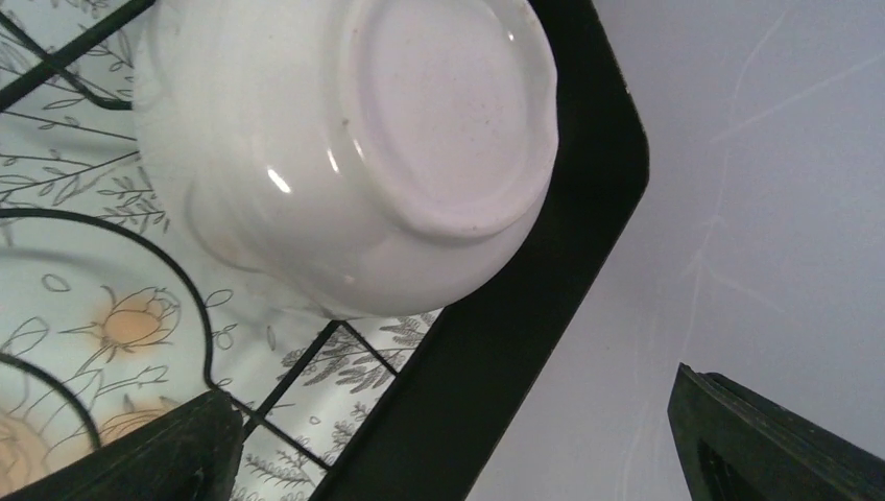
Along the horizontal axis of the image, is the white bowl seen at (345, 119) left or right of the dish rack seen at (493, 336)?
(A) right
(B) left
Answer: B
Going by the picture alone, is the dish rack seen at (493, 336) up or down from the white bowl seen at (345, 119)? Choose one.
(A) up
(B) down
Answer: B
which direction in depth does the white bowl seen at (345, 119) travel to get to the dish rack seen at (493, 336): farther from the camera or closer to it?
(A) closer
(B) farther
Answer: B
